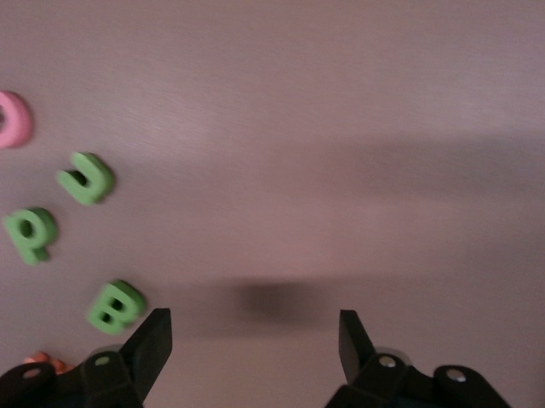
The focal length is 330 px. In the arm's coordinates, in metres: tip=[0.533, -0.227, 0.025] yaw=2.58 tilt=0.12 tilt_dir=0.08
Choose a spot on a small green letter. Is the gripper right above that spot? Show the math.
Small green letter: at (31, 227)
Going straight down, the gripper lands at: (263, 303)
Gap right in the picture ≈ -0.143 m
Gap up in the picture ≈ 0.046 m
Picture right, in the arm's axes = (cos(yaw), sin(yaw)) = (cos(2.58), sin(2.58)) = (-0.846, 0.533)
Picture up, in the arm's axes = (-sin(yaw), cos(yaw)) = (-0.533, -0.846)
Move = gap right · picture right + gap up · picture up = -0.143 · (-0.846, 0.533) + 0.046 · (-0.533, -0.846) = (0.096, -0.115) m
Goal = tip + move = (0.533, -0.227) + (0.096, -0.115) = (0.629, -0.342) m
Distance to move = √(0.096² + (-0.115)²) = 0.150 m
Lined up (within 0.02 m)? 0.150 ≥ 0.02, so no
